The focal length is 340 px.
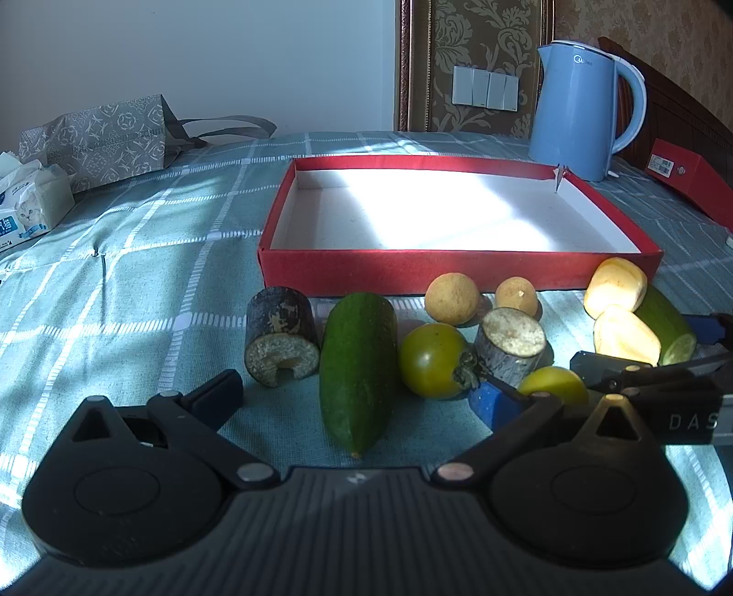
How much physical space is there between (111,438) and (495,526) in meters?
0.086

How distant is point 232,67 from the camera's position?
0.571 meters

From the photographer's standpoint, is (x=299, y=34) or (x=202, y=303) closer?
(x=202, y=303)

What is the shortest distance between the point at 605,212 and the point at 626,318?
183mm

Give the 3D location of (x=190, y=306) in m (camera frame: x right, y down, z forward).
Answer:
(-0.103, 0.009, 0.195)

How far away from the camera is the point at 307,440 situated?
13.2cm

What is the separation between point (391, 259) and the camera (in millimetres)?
185

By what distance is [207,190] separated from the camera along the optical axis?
360 mm

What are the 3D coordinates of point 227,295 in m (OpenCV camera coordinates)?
(-0.080, 0.003, 0.204)

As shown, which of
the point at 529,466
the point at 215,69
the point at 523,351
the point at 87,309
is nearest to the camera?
the point at 529,466

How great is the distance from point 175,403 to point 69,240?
33.6 cm

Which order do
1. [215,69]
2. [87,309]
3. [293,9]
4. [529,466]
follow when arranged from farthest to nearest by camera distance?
[215,69] > [293,9] > [87,309] > [529,466]

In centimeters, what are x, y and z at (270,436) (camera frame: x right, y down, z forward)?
(-3.7, 6.2, 13.3)

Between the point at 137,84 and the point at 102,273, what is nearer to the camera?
the point at 102,273

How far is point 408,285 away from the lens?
197mm

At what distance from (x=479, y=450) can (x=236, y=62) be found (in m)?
0.769

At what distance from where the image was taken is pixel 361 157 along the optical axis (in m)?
0.325

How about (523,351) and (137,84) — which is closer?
(523,351)

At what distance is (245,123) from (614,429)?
655 mm

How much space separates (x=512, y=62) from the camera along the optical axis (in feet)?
1.965

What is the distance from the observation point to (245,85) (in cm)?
60.0

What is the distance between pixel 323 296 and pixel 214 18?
704 millimetres

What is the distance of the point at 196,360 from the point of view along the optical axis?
0.161 metres
